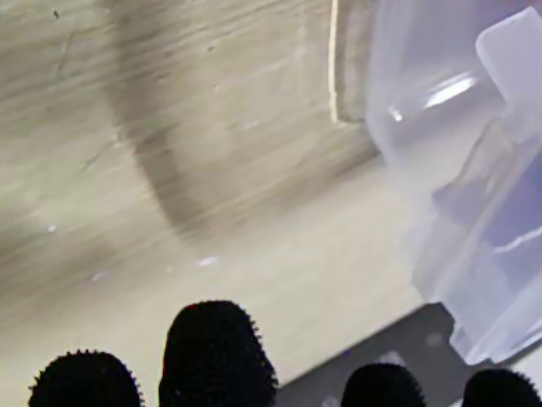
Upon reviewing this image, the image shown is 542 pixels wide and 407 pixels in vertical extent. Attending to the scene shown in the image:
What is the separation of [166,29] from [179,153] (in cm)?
4.1

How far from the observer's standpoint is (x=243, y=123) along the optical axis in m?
0.17

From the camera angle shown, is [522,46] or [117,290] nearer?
[522,46]

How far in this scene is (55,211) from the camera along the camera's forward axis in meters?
0.17

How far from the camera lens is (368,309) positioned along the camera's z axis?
0.40 meters

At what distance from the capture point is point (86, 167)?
6.23 inches

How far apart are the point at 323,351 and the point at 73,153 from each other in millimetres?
300

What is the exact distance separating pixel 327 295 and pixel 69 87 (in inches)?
8.32

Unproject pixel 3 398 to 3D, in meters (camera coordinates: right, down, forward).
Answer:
(-0.075, 0.058, 0.243)

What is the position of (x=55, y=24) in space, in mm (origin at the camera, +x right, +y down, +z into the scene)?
(-29, -25, 123)

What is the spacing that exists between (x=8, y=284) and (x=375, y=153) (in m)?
0.10

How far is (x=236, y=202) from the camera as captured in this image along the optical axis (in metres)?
0.20

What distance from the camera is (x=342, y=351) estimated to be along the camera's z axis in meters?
0.46

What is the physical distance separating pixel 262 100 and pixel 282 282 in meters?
0.13

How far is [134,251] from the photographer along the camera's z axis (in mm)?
200

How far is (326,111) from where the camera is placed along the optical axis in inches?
7.26

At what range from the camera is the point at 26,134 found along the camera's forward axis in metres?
0.14

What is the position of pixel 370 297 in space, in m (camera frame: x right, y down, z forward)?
(0.050, 0.047, 0.377)
